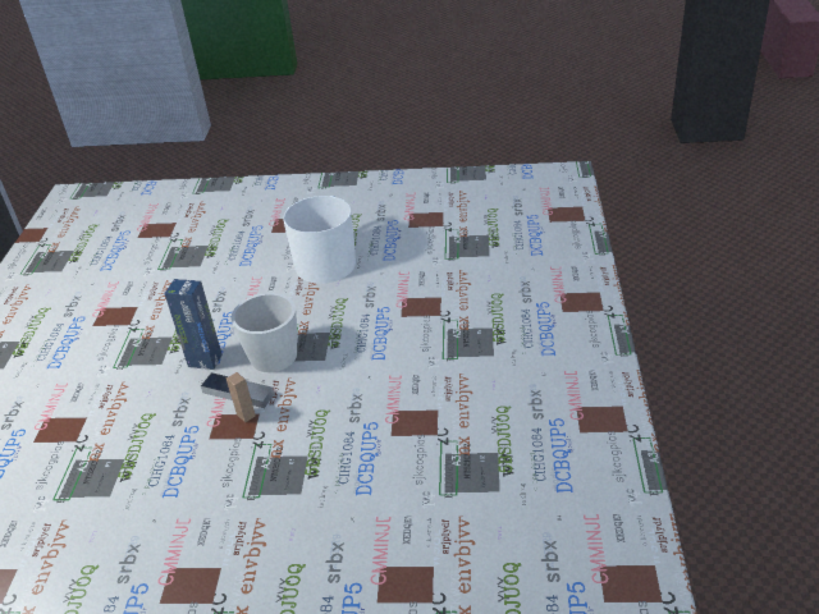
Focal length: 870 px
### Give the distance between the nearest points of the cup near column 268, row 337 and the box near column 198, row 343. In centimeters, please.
2.7 centimetres

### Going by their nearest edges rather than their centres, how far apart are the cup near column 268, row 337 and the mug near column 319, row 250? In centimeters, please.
10.6 centimetres

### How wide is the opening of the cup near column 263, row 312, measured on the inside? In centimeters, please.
6.7 centimetres

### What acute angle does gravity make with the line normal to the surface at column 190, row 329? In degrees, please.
90 degrees

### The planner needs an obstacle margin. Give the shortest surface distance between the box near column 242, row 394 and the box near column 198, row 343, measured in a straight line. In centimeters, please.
8.3 centimetres

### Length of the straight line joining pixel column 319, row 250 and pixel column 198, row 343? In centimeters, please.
20.2 centimetres

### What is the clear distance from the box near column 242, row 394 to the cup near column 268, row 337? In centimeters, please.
5.1 centimetres

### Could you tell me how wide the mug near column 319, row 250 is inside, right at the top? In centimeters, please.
8.5 centimetres

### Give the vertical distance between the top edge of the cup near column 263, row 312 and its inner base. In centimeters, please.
6.3 centimetres

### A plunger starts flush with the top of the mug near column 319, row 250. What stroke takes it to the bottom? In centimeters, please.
7.8 centimetres

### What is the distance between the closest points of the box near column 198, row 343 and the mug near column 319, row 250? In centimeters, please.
16.3 centimetres

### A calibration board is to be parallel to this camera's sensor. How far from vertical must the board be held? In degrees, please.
39 degrees

